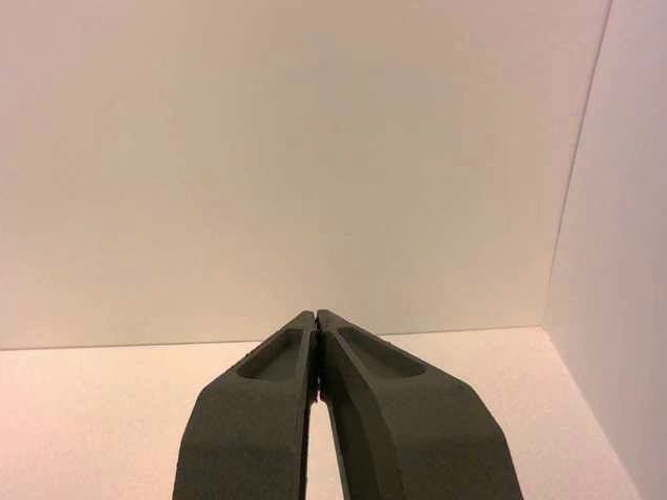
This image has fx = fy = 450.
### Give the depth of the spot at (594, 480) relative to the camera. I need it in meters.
0.470 meters

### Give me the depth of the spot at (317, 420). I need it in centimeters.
53.9 centimeters

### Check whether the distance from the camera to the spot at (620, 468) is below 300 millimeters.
Nope

